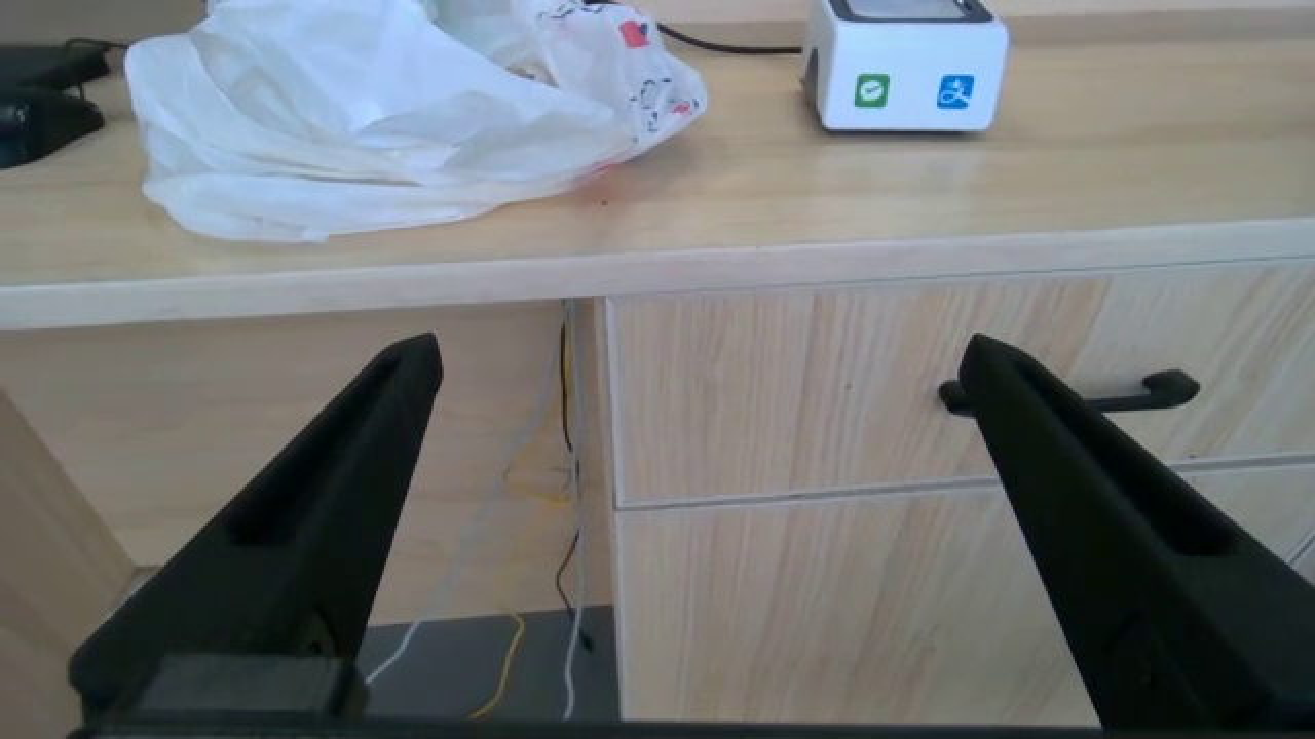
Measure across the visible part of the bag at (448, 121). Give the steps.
Actual size ≈ 27.3 cm
Endpoints: (138, 121), (691, 121)
Size in pixels = 691 - 138 = 553 px
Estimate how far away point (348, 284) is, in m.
0.288
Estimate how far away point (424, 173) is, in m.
0.284
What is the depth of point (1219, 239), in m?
0.309
